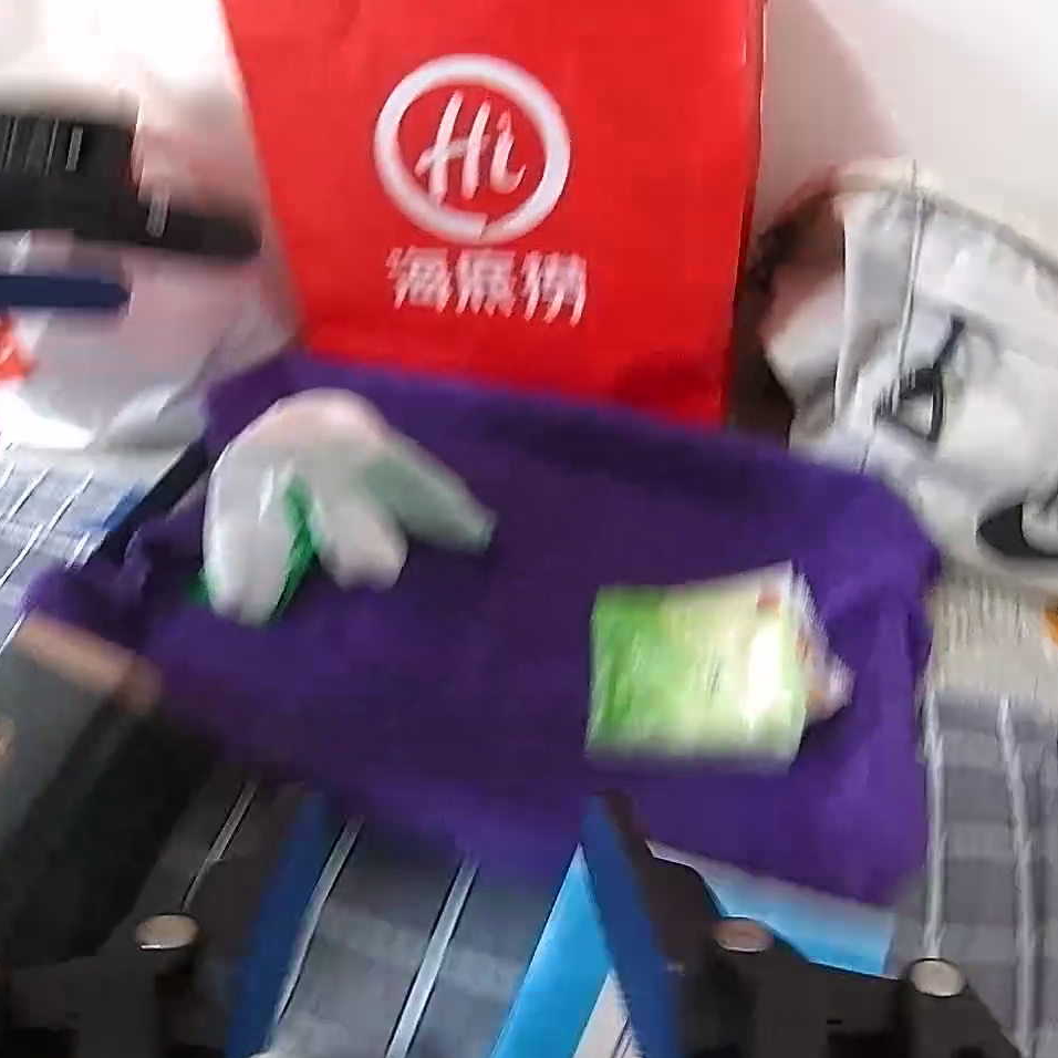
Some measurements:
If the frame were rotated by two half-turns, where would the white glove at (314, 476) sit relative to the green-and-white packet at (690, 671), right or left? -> left
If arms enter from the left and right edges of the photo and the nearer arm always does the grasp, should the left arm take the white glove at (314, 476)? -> yes
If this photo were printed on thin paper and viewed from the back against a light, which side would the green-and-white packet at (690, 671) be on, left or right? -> left
